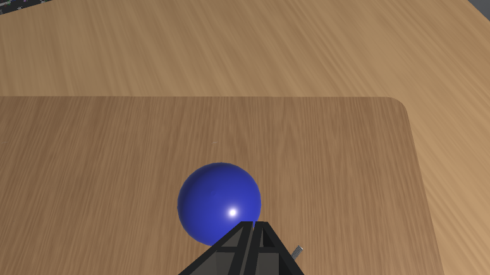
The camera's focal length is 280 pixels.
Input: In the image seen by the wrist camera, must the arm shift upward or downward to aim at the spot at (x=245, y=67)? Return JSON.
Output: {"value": "up"}
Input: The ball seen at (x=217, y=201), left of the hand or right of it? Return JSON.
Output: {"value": "left"}
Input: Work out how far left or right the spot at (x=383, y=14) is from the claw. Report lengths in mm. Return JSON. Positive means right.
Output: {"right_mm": 121}
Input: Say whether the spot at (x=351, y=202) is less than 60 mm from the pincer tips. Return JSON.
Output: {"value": false}
